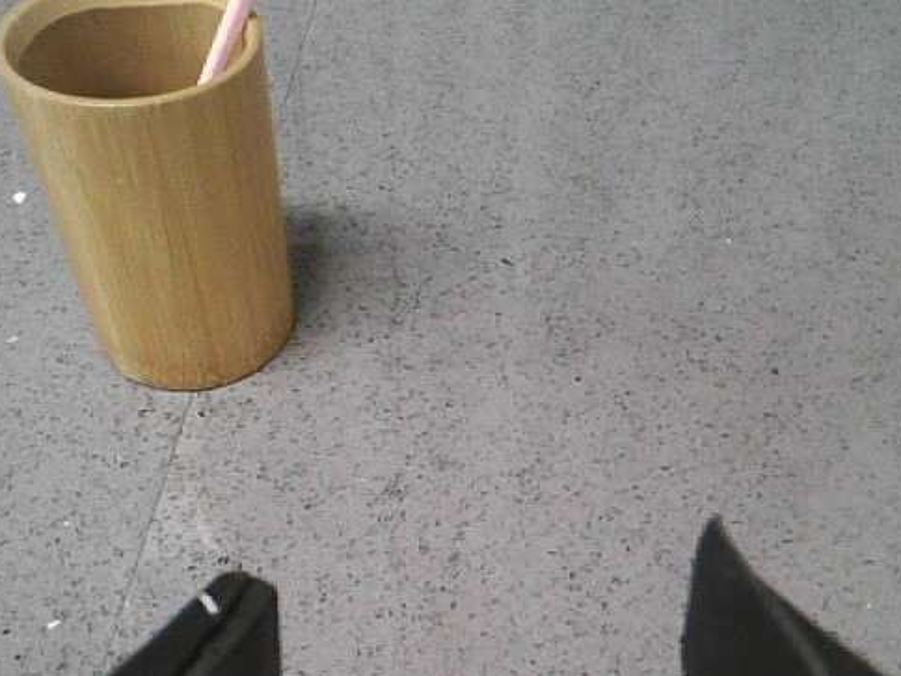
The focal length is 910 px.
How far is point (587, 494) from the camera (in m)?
0.342
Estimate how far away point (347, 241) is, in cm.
42.8
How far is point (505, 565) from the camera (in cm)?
32.2
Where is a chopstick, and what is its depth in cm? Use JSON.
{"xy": [237, 17], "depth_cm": 29.9}
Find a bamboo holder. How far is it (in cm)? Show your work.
Pixel: (159, 179)
Edge pixels: (42, 184), (278, 169)
Size in pixels = sqrt((278 - 42)^2 + (184 - 169)^2) = 236 px
Physical size ≈ 7.6 cm
Distance from the camera = focal length * physical size / size in pixels = 910 * 7.6 / 236 = 29.3 cm
